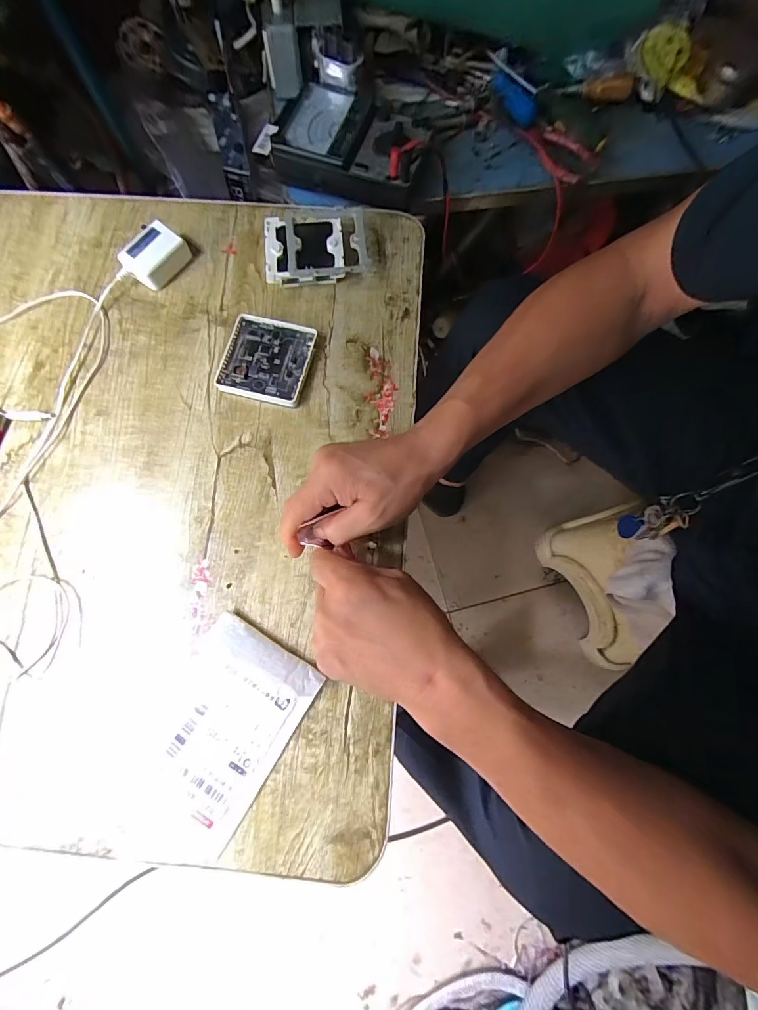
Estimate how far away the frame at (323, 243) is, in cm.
44.1
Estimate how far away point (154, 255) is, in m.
0.428
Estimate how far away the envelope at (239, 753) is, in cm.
33.5
